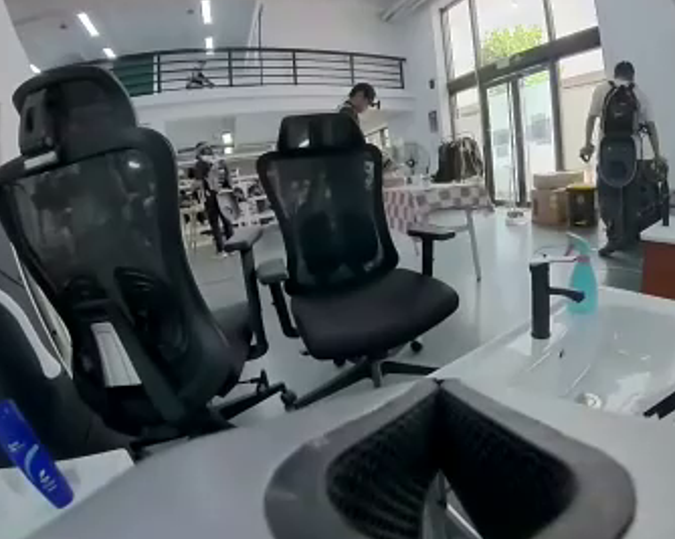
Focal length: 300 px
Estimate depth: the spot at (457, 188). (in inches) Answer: around 73.5 inches
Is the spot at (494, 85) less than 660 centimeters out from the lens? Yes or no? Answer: yes
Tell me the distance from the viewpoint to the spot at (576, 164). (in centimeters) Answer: around 353.0 centimeters
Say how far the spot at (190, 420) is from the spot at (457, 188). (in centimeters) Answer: around 185.2 centimeters
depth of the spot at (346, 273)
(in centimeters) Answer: around 130.6 centimeters
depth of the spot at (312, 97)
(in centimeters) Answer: around 587.3 centimeters
